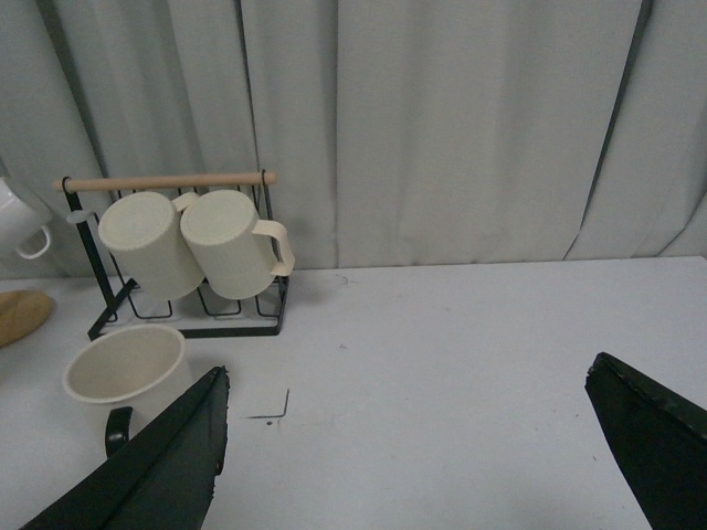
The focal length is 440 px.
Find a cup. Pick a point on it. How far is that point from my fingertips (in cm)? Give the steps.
Where the fingertips would meet: at (388, 369), depth ~ 10.0 cm
Cup: at (227, 236), depth ~ 41.9 cm
Forward = object depth - fingertip depth = 41.9 - 10.0 = 31.9 cm
Right of the fingertips ~ -12.9 cm
Down from the fingertips ~ -5.5 cm
Distance = sqrt(forward**2 + right**2 + down**2) = sqrt(31.9**2 + (-12.9)**2 + (-5.5)**2) = 34.8 cm
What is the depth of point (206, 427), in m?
0.09
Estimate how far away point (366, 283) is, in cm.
61.3
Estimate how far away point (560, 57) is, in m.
0.47
